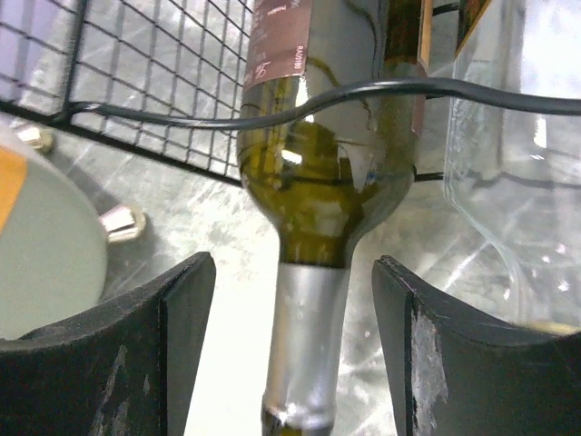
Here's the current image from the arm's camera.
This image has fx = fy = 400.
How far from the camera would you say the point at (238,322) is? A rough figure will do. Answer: 23 centimetres
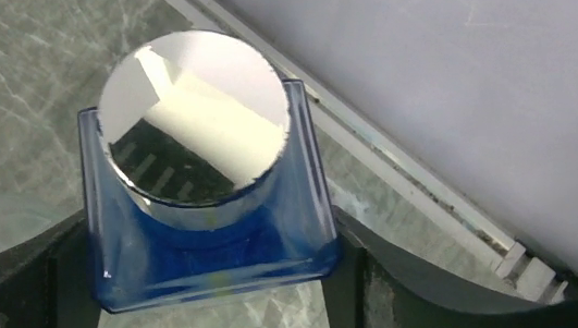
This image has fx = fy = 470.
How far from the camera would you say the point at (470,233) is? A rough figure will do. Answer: 41 centimetres
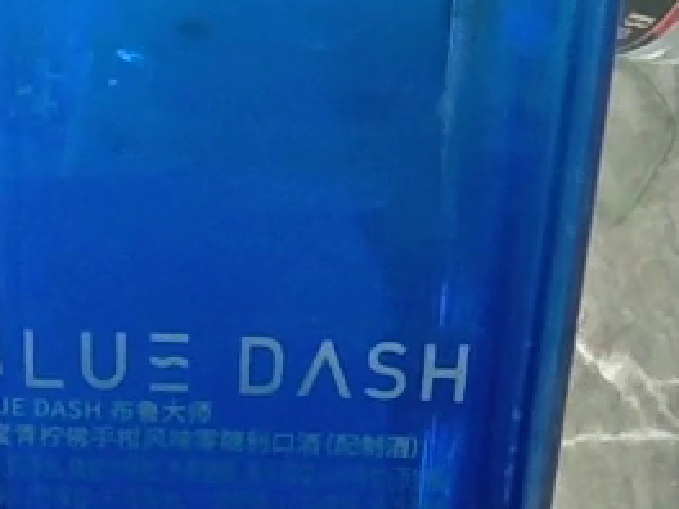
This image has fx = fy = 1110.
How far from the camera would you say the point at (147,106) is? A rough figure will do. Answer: 9 centimetres
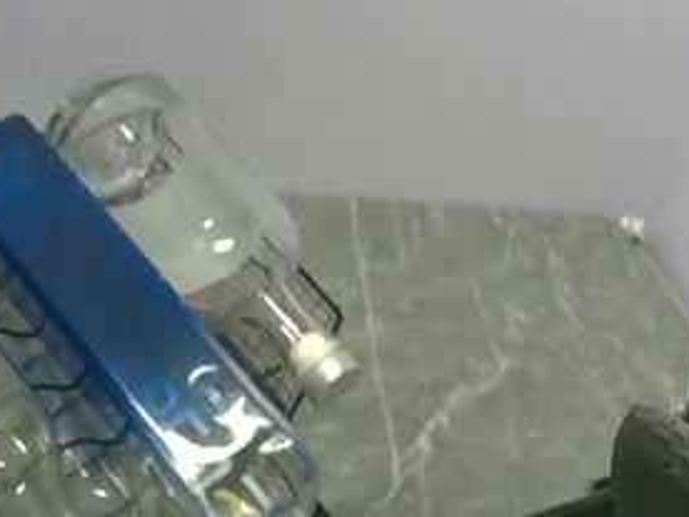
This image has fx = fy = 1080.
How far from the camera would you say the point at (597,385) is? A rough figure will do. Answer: 93 centimetres
